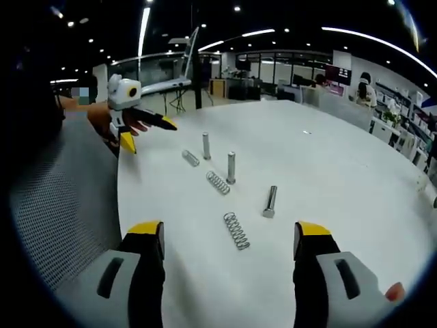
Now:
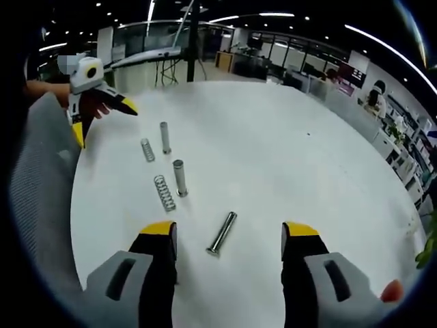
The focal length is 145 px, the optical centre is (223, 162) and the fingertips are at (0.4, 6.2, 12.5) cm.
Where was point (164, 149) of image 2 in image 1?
[205, 156]
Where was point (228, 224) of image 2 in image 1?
[273, 193]
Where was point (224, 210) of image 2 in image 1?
[267, 186]
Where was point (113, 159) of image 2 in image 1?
[159, 167]
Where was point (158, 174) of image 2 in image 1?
[209, 171]
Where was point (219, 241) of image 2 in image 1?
[272, 203]
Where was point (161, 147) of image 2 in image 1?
[202, 155]
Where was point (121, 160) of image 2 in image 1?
[169, 167]
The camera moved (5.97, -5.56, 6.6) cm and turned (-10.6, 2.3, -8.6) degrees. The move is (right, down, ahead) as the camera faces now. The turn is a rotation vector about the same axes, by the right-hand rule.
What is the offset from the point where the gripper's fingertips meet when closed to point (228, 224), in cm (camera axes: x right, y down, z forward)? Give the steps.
Same point in image 1: (273, 193)
Lens distortion: small
Without the rotation = (273, 193) rotated by (10.6, -2.3, 8.6) degrees = (262, 172)
Parallax in y = 172 - 224 = -52 px
Pixels from centre = 172 - 162 = 10 px
Depth = (focal length * move down - pixels from centre * move ahead) / parallax = (145 * (-5.56) - 10 * 6.6) / (-52) = (-806.2 - 66) / (-52) = -872.2 / (-52) = 16.8 cm
Right of the camera ~ 0.6 cm
Down from the camera ~ 7.6 cm
From the fingertips = (right, down, depth) - fingertips = (0.6, 7.6, 16.8) - (0.4, 6.2, 12.5) = (0.2, 1.4, 4.3) cm
Would the fingertips close on that exact spot? no
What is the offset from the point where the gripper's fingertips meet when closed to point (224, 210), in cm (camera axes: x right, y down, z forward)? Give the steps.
Same point in image 1: (267, 186)
Lens distortion: small
Without the rotation = (267, 186) rotated by (10.6, -2.3, 8.6) degrees = (258, 165)
Parallax in y = 165 - 210 = -45 px
Pixels from centre = 165 - 162 = 3 px
Depth = (focal length * move down - pixels from centre * move ahead) / parallax = (145 * (-5.56) - 3 * 6.6) / (-45) = (-806.2 - 19.8) / (-45) = -826 / (-45) = 18.4 cm
Right of the camera ~ 0.2 cm
Down from the camera ~ 6.3 cm
From the fingertips = (right, down, depth) - fingertips = (0.2, 6.3, 18.4) - (0.4, 6.2, 12.5) = (-0.2, 0.1, 5.9) cm
Would the fingertips close on that exact spot? no
